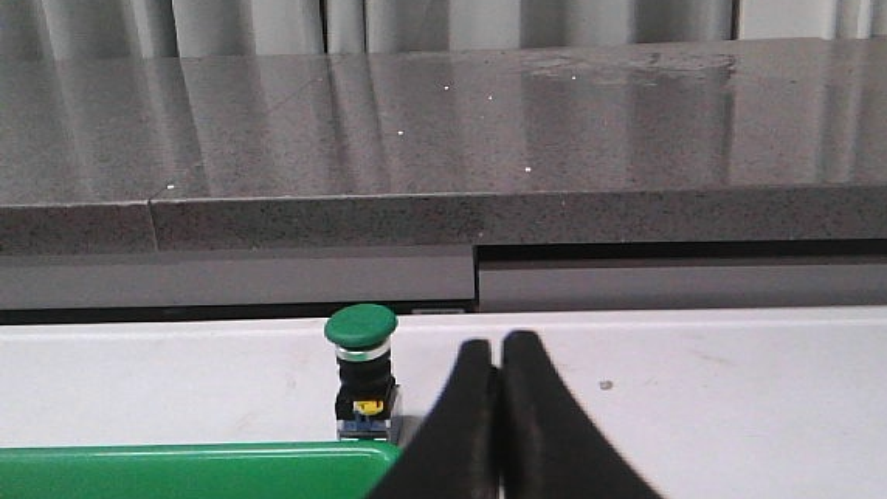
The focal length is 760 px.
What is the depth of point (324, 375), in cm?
50.4
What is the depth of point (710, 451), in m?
0.419
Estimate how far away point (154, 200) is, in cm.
54.2
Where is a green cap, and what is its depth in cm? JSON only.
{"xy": [360, 326], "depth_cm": 40.9}
